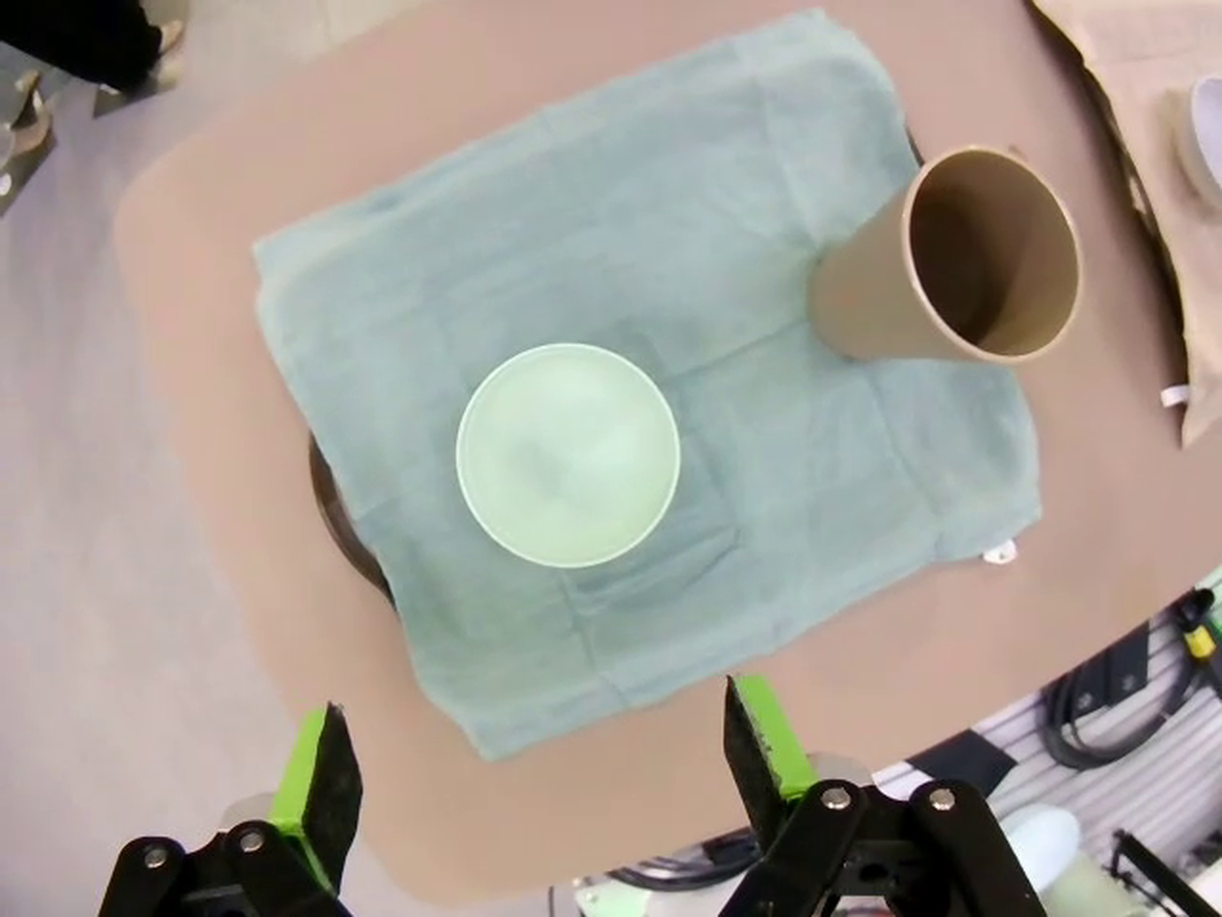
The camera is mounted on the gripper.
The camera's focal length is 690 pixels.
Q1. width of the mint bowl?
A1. around 117 mm

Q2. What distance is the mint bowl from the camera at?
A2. around 394 mm

